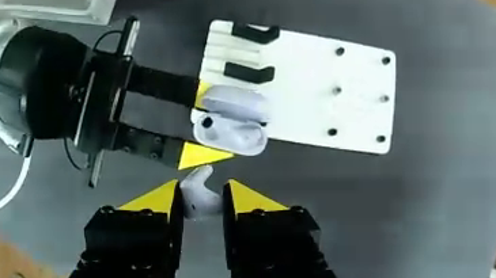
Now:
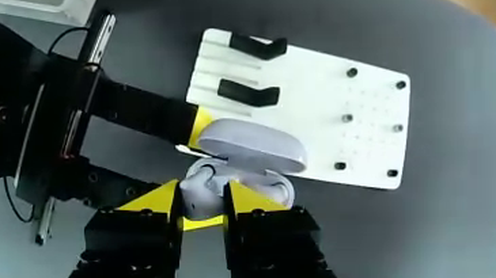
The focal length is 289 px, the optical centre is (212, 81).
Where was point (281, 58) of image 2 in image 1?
[276, 42]
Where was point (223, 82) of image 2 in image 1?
[228, 64]
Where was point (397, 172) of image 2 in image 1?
[385, 138]
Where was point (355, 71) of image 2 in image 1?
[342, 50]
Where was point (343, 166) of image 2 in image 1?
[334, 132]
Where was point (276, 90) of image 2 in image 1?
[272, 69]
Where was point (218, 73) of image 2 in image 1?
[223, 58]
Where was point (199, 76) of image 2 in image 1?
[208, 61]
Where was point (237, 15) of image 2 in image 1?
[239, 6]
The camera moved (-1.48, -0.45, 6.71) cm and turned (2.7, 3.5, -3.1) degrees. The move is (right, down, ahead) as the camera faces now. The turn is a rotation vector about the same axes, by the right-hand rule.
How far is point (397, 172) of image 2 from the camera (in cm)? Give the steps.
Same point in image 1: (385, 138)
Lens distortion: too large to triangulate
Depth by eye ~ 30.4 cm
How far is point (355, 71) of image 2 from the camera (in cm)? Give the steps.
Same point in image 1: (342, 50)
Lens distortion: too large to triangulate
Depth by eye ~ 33.9 cm
